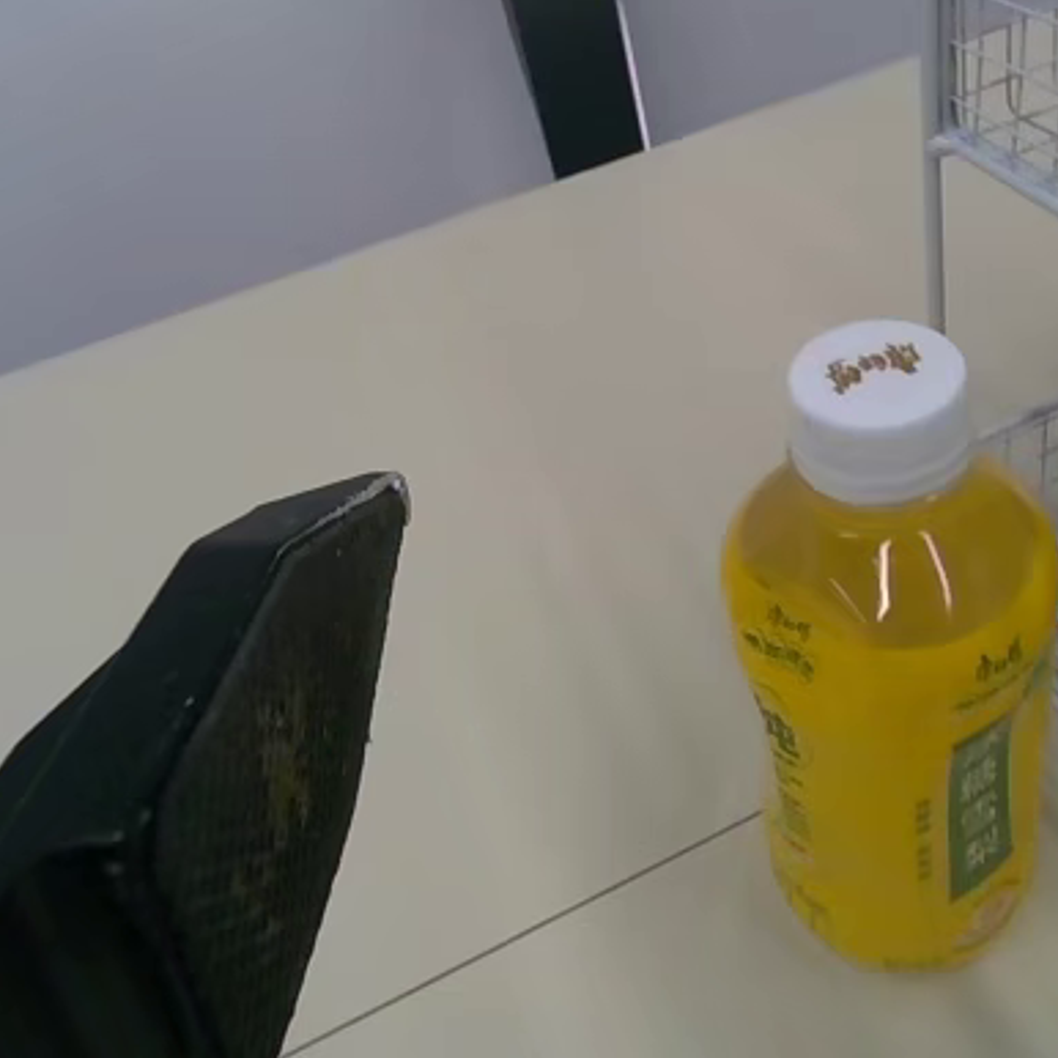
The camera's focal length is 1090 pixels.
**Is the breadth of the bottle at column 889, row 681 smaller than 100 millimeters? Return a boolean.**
true

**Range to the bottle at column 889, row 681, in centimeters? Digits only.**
18.0

